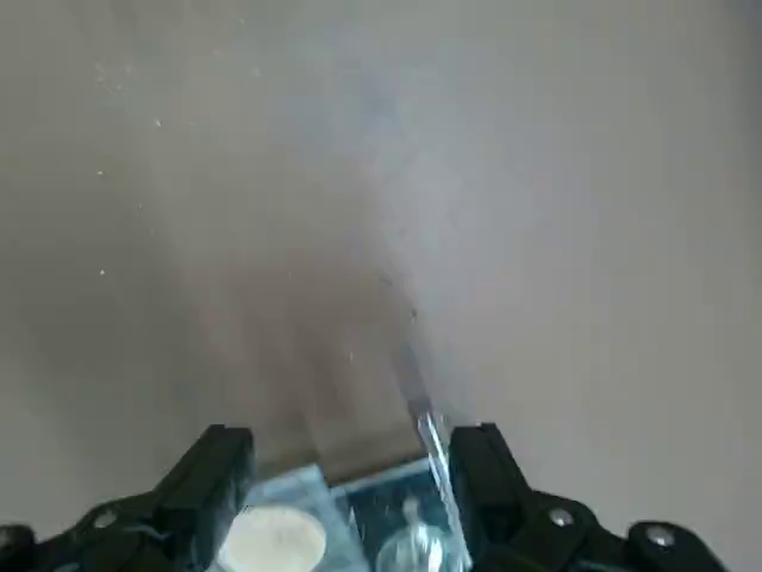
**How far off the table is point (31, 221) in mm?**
0

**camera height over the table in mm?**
344

